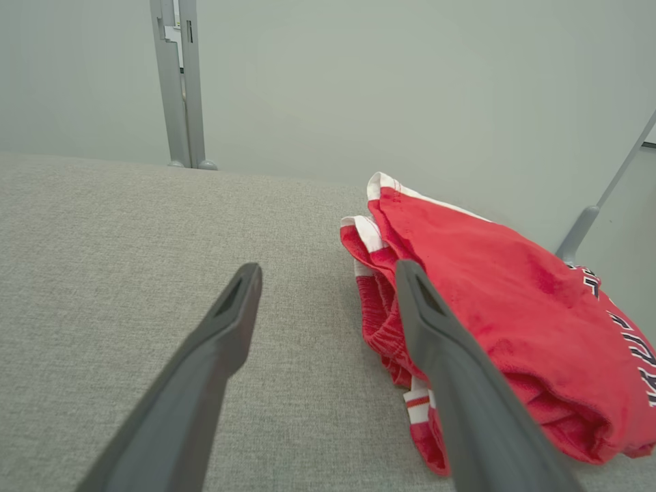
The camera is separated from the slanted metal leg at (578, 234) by 891 millimetres.
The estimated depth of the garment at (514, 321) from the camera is 184 millimetres.
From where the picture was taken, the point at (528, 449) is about 56 millimetres away.
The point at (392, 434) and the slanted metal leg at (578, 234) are 952 millimetres apart.
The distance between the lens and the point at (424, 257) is 182 millimetres.
